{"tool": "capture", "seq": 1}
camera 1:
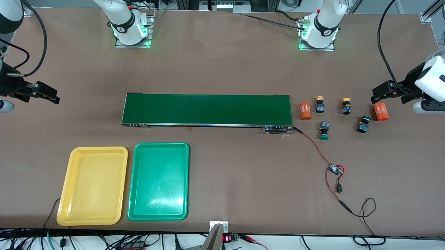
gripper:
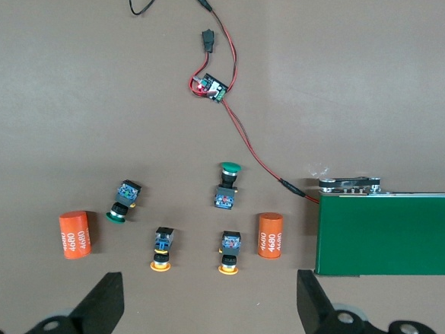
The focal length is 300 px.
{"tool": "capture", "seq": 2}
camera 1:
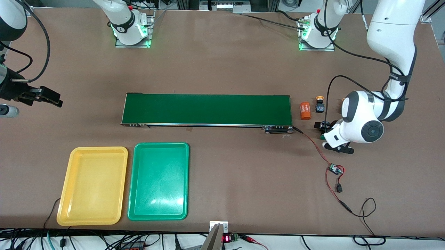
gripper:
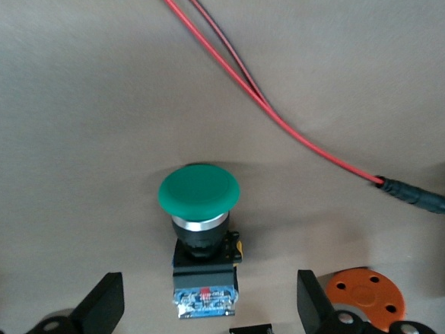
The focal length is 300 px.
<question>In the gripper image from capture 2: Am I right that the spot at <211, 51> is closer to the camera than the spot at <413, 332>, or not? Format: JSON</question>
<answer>{"estimate": false}</answer>
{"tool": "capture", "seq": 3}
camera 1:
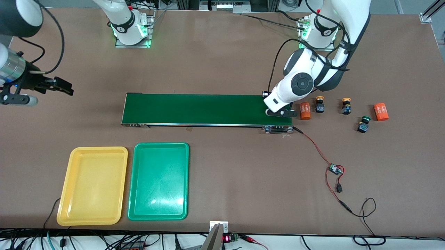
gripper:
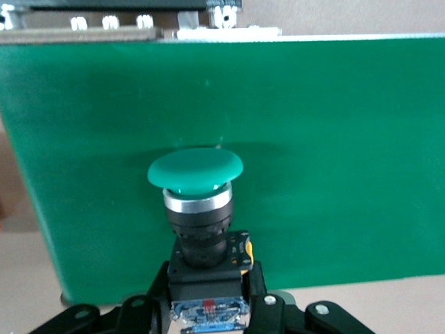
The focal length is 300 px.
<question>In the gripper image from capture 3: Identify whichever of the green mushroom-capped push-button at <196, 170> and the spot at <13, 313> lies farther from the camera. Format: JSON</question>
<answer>{"estimate": "spot at <13, 313>"}</answer>
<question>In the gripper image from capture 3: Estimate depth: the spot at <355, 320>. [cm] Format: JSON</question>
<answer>{"estimate_cm": 10.2}</answer>
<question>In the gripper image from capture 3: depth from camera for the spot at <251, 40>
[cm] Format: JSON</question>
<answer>{"estimate_cm": 13.3}</answer>
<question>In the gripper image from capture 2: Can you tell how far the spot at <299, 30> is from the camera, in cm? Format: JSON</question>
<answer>{"estimate_cm": 13.2}</answer>
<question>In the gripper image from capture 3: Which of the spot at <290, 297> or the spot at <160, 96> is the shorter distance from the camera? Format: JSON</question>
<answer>{"estimate": "spot at <160, 96>"}</answer>
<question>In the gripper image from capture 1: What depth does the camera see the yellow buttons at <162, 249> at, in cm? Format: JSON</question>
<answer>{"estimate_cm": 56.2}</answer>
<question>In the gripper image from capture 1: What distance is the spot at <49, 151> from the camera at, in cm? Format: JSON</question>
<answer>{"estimate_cm": 57.3}</answer>
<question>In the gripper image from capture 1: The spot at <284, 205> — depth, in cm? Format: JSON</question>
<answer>{"estimate_cm": 58.7}</answer>
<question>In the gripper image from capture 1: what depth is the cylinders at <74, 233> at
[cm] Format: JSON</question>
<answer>{"estimate_cm": 55.5}</answer>
